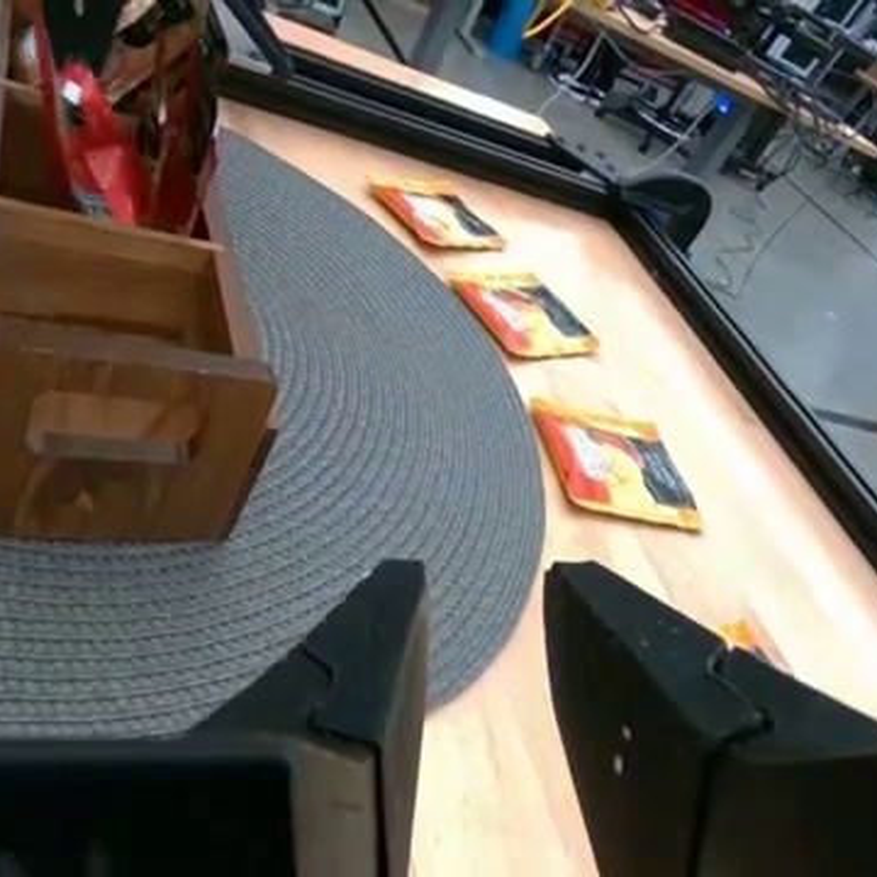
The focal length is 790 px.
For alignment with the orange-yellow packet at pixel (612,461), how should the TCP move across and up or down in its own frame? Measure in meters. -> You'd move 0.079 meters right and 0.079 meters down.
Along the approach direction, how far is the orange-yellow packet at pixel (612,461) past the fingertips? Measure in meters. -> Something like 0.230 meters.
